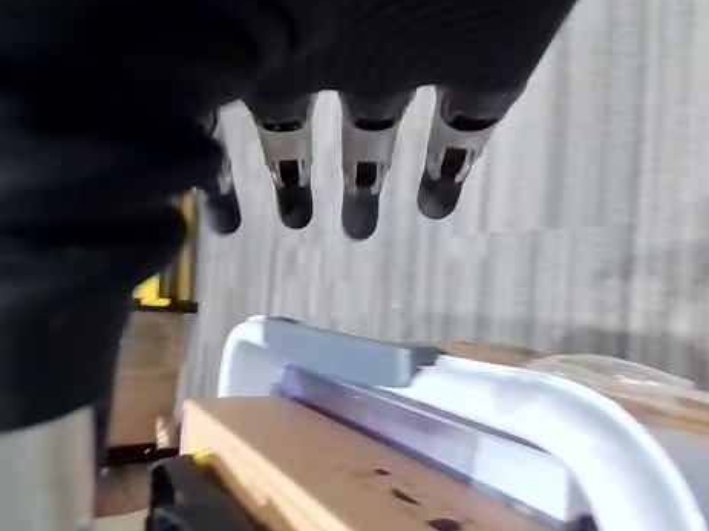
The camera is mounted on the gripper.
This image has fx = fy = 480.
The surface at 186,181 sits 0.06 meters from the camera.
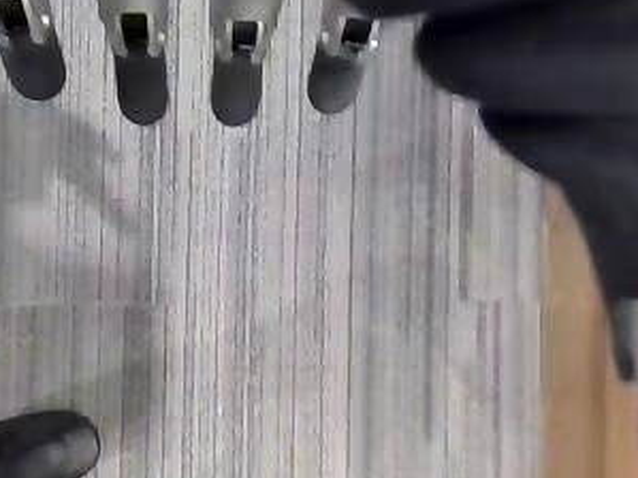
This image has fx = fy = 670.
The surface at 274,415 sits 0.62 meters from the camera.
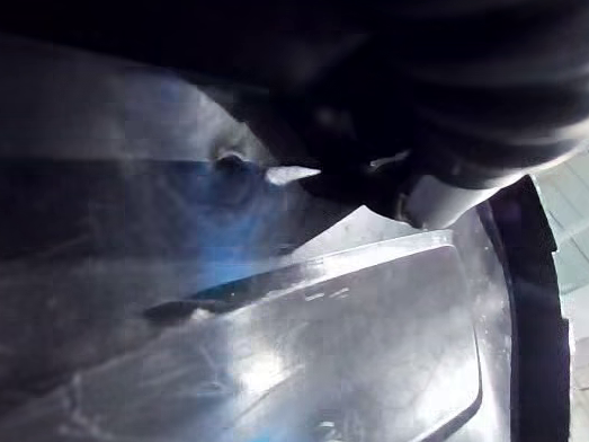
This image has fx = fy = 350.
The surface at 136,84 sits 0.08 meters from the camera.
